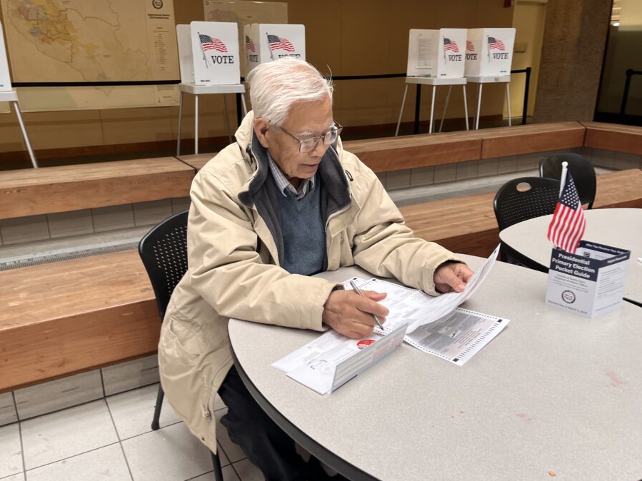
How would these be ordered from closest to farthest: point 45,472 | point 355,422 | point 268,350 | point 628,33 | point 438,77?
point 355,422, point 268,350, point 45,472, point 438,77, point 628,33

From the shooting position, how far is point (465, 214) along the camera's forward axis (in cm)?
350

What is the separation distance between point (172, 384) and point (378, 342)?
2.49 ft

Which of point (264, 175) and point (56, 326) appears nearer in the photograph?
point (264, 175)

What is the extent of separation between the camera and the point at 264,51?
4.98m

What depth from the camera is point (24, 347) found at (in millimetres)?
2035

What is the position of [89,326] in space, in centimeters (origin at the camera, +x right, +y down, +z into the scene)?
(-91, 34, 214)

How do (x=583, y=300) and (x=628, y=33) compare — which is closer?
(x=583, y=300)

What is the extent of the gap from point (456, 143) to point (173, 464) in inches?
160

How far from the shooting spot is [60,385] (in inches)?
87.9

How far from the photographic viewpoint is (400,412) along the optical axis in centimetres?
101

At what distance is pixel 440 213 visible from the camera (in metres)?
3.52

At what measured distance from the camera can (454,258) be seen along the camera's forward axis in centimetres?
150

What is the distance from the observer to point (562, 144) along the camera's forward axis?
590 centimetres

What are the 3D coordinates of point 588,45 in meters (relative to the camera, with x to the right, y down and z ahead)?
(3.79, -2.77, 7.68)

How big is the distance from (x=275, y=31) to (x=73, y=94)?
312cm

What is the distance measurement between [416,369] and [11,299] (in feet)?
5.98

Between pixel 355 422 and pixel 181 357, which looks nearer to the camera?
pixel 355 422

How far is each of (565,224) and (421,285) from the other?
41 centimetres

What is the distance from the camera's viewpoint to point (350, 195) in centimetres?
160

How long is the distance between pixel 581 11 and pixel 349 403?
8.17m

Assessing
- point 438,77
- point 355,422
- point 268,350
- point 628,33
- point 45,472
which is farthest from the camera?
point 628,33

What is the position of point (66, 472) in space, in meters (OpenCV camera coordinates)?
(-0.90, 0.82, 1.90)
